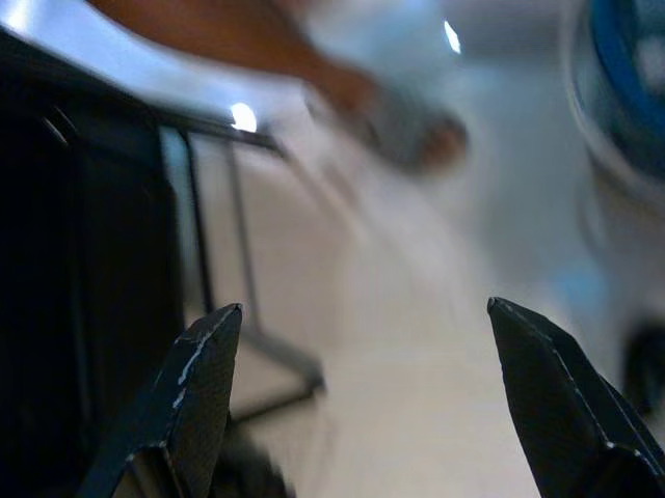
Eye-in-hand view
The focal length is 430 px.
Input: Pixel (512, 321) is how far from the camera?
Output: 98 mm
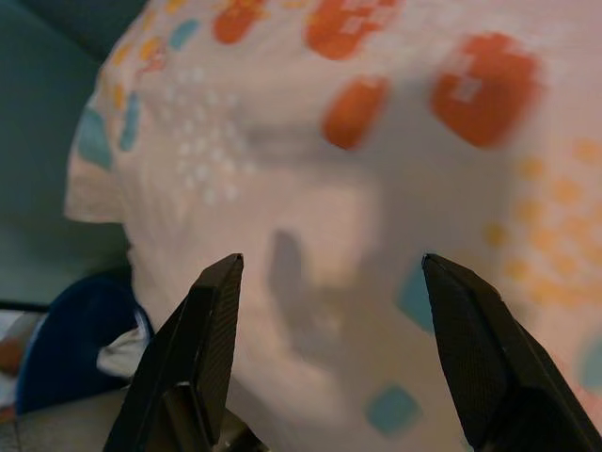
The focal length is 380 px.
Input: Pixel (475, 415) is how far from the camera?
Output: 81 mm
